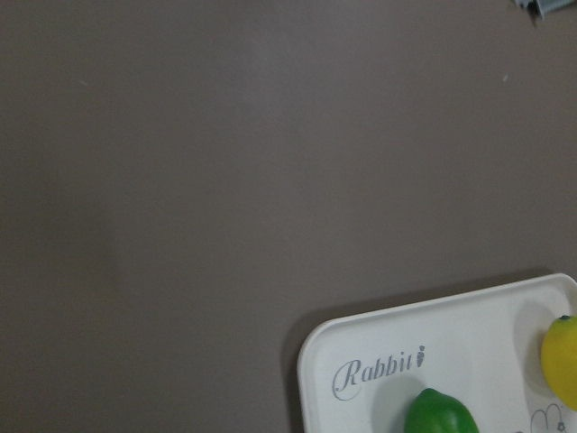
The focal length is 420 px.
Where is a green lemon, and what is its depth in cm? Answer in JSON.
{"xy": [435, 412], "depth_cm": 30.4}
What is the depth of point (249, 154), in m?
0.29
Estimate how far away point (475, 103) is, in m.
0.38
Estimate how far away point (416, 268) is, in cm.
34.4
